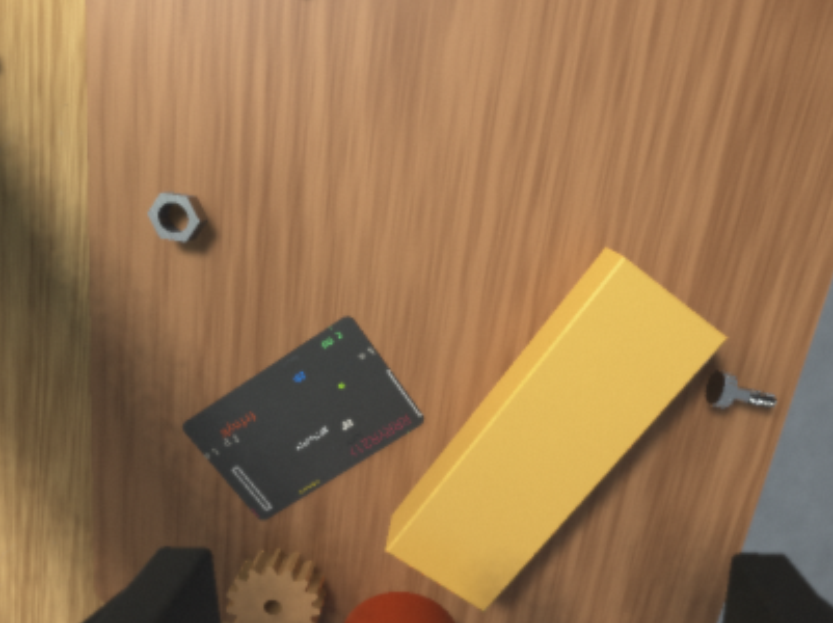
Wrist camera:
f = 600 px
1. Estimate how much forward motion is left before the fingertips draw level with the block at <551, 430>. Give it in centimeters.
Roughly 12.9 cm ahead of the tips.
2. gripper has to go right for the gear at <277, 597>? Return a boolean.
False
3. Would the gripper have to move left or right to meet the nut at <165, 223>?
Going by the photo, left.
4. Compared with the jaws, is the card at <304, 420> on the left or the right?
Easy: left.
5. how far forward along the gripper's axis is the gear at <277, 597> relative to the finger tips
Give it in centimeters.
Approximately 14.2 cm.
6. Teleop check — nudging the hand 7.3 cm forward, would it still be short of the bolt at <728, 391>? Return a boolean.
True
